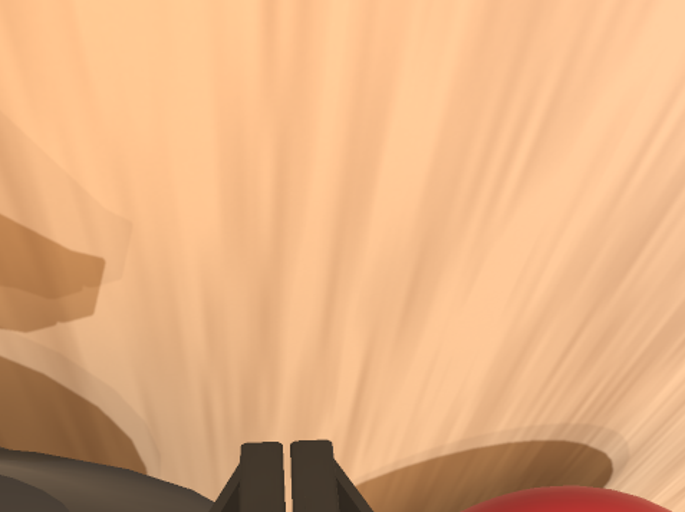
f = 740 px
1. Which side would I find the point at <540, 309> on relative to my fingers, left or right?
right
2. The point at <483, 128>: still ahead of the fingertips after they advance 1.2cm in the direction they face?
yep
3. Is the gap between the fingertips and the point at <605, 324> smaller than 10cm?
yep
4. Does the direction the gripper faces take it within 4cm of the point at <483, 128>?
nope
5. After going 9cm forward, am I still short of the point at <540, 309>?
nope
